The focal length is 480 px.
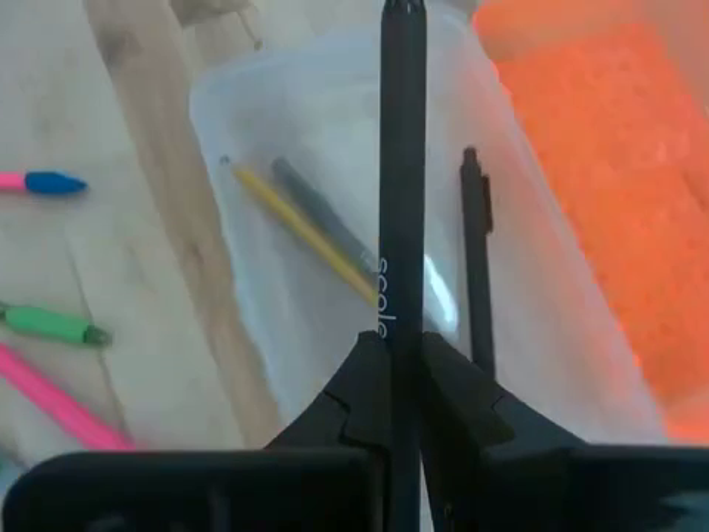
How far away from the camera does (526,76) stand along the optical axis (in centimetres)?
25.6

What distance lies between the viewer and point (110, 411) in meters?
0.204

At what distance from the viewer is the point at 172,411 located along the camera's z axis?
206 mm

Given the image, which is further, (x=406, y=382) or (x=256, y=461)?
(x=406, y=382)

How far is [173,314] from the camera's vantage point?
217 mm

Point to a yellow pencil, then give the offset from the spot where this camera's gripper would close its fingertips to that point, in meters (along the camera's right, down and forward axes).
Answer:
[297,229], offset (-0.036, -0.036, 0.114)

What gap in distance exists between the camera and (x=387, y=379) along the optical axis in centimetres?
8.1

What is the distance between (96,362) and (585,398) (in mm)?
214

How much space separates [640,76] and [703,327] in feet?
0.446

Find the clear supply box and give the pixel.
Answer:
(319,281)

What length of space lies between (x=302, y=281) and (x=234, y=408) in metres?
0.063

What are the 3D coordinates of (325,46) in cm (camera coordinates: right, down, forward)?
(-1.3, -10.0, 21.9)

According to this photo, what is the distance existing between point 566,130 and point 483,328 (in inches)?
4.70

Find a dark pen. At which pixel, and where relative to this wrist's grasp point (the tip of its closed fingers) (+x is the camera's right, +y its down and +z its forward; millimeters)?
(401,178), offset (0, -38, -10)

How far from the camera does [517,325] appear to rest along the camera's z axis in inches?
8.65

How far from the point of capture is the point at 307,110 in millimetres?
243

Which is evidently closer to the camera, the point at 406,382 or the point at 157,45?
the point at 406,382

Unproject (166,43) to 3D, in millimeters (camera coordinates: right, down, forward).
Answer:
(-100, -118, 253)

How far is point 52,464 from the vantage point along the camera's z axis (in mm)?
35

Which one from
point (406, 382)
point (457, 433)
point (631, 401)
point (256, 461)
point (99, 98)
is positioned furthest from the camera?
point (99, 98)
